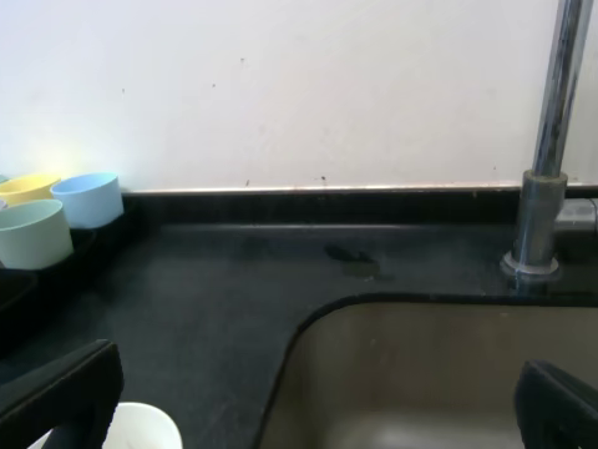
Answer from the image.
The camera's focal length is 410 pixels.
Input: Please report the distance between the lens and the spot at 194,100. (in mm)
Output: 489 millimetres.
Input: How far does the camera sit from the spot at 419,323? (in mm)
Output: 336 millimetres.
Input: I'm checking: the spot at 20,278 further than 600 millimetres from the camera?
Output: No.
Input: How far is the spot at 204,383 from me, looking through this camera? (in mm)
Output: 309 millimetres.
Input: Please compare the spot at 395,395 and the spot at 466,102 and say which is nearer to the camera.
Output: The spot at 395,395.
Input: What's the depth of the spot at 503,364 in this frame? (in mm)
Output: 294 millimetres.
